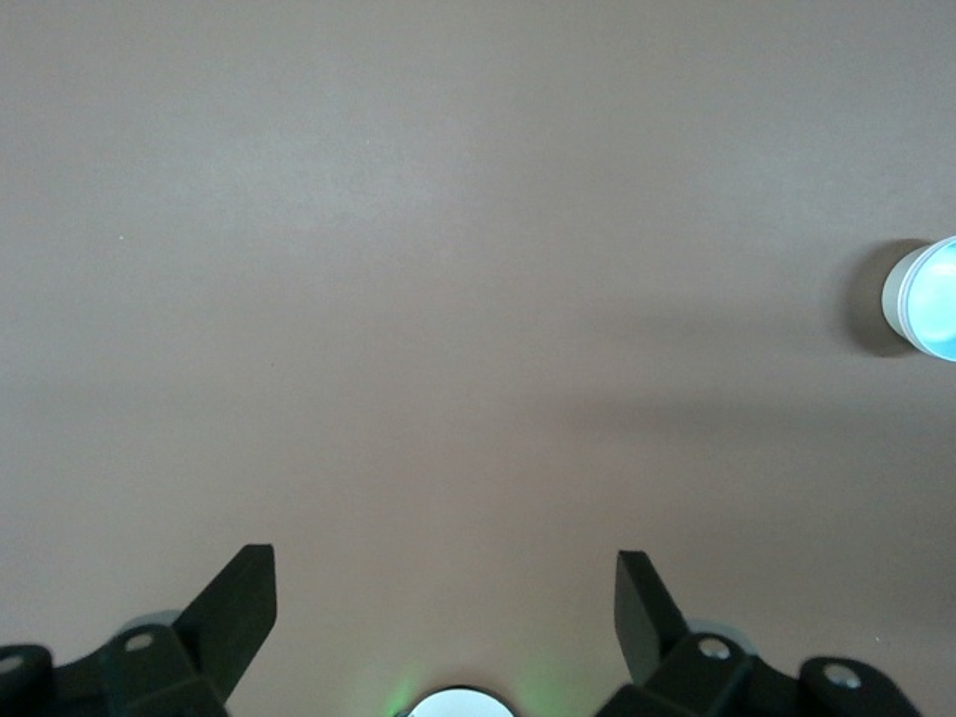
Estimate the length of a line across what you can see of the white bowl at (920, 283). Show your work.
Actual span ≈ 9.6 cm
Edge pixels: (919, 248), (919, 348)
Span in pixels = 348 − 248 = 100 px
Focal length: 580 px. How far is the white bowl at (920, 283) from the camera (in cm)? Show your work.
Depth = focal length × actual span ÷ span in pixels = 580 × 9.6 ÷ 100 = 55.7 cm
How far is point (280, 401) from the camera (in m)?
0.641
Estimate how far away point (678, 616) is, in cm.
11.9
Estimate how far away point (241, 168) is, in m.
0.595
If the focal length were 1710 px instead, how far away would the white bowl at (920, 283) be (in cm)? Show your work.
Depth = focal length × actual span ÷ span in pixels = 1710 × 9.6 ÷ 100 = 164.2 cm
